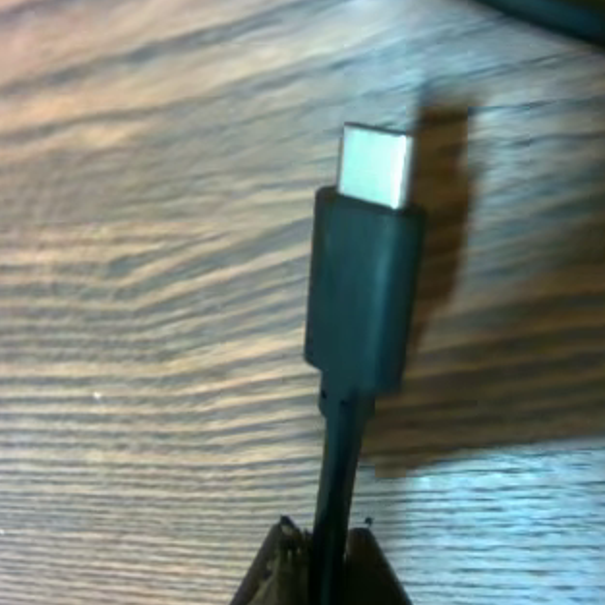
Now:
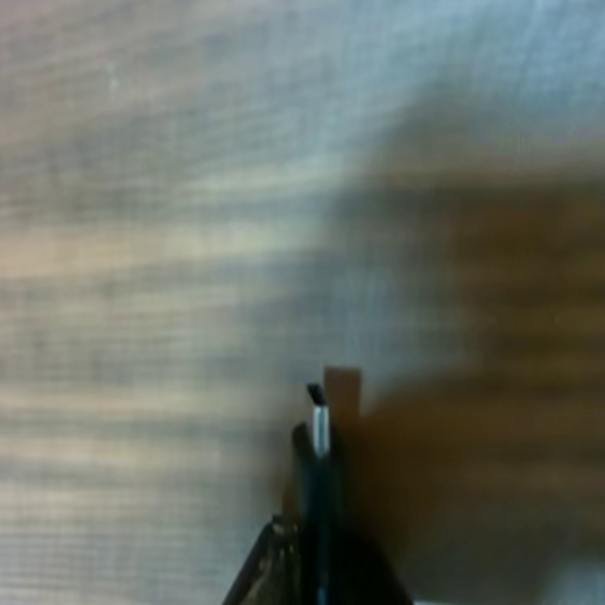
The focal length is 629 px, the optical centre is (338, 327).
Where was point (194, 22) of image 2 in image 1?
out of view
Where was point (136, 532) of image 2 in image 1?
out of view
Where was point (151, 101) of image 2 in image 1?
out of view
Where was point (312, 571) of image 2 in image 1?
on the gripper
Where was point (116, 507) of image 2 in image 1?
out of view
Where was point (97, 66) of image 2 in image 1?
out of view
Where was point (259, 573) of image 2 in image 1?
on the gripper
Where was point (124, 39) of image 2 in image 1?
out of view
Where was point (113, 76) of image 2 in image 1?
out of view
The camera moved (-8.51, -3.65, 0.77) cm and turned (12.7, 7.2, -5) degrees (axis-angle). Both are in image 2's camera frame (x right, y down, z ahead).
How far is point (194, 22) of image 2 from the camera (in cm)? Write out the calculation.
Same point in image 1: out of view, so can't triangulate
Estimated depth: about 8.6 cm
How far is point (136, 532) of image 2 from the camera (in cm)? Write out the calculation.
Same point in image 1: out of view, so can't triangulate
Estimated depth: about 10.6 cm
